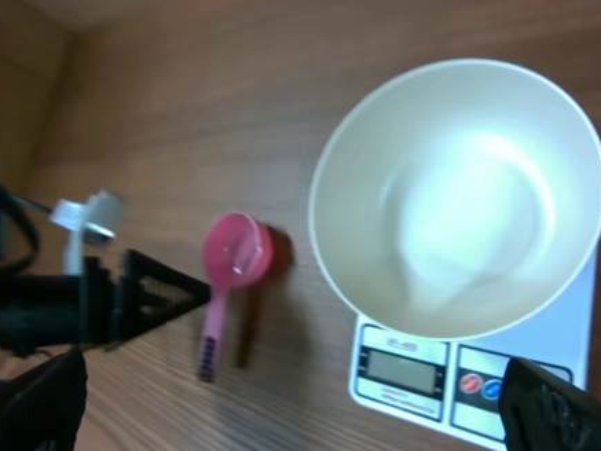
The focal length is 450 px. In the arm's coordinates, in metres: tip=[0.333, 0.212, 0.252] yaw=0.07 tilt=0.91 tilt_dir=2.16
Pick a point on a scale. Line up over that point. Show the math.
Scale: at (428, 381)
Where the gripper would land: (503, 369)
Gap right in the picture: about -0.048 m
Gap up in the picture: about -0.009 m
Picture right, in the arm's axes = (cos(yaw), sin(yaw)) = (cos(0.07), sin(0.07)) = (0.998, 0.070)
Picture up, in the arm's axes = (-sin(yaw), cos(yaw)) = (-0.070, 0.998)
Move = gap right * picture right + gap up * picture up = -0.048 * (0.998, 0.070) + (-0.009) * (-0.070, 0.998) = (-0.047, -0.012) m
Goal = tip + move = (0.333, 0.212) + (-0.047, -0.012) = (0.286, 0.200) m
Distance to move = sqrt((-0.047)^2 + (-0.012)^2) = 0.049 m
Lined up to begin with (within 0.02 m)? 0.049 >= 0.02, so no
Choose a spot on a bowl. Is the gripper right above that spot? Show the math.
Bowl: at (461, 184)
Where the gripper would land: (503, 369)
Gap right in the picture: about -0.005 m
Gap up in the picture: about 0.124 m
Picture right, in the arm's axes = (cos(yaw), sin(yaw)) = (cos(0.07), sin(0.07)) = (0.998, 0.070)
Picture up, in the arm's axes = (-sin(yaw), cos(yaw)) = (-0.070, 0.998)
Move = gap right * picture right + gap up * picture up = -0.005 * (0.998, 0.070) + 0.124 * (-0.070, 0.998) = (-0.014, 0.123) m
Goal = tip + move = (0.333, 0.212) + (-0.014, 0.123) = (0.319, 0.335) m
Distance to move = sqrt((-0.014)^2 + 0.123^2) = 0.124 m
Lined up (within 0.02 m)? 0.124 >= 0.02, so no
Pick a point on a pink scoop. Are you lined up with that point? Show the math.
Pink scoop: at (238, 248)
Where the gripper would land: (503, 369)
Gap right in the picture: about -0.230 m
Gap up in the picture: about 0.113 m
Picture right, in the arm's axes = (cos(yaw), sin(yaw)) = (cos(0.07), sin(0.07)) = (0.998, 0.070)
Picture up, in the arm's axes = (-sin(yaw), cos(yaw)) = (-0.070, 0.998)
Move = gap right * picture right + gap up * picture up = -0.230 * (0.998, 0.070) + 0.113 * (-0.070, 0.998) = (-0.237, 0.097) m
Goal = tip + move = (0.333, 0.212) + (-0.237, 0.097) = (0.096, 0.309) m
Distance to move = sqrt((-0.237)^2 + 0.097^2) = 0.256 m
Lined up (within 0.02 m)? 0.256 >= 0.02, so no
